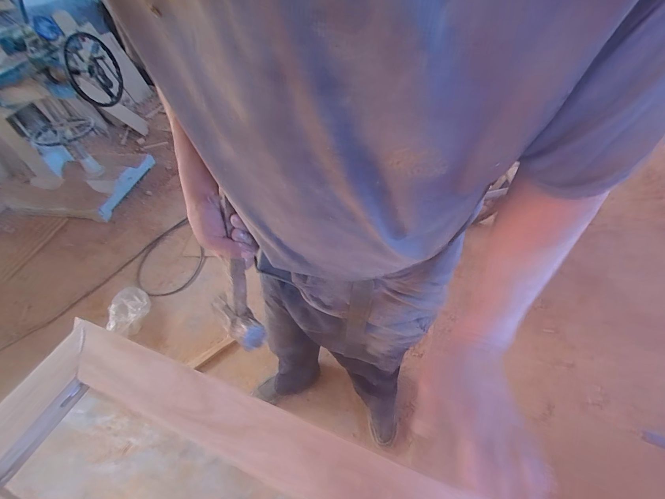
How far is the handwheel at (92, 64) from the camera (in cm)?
134.0
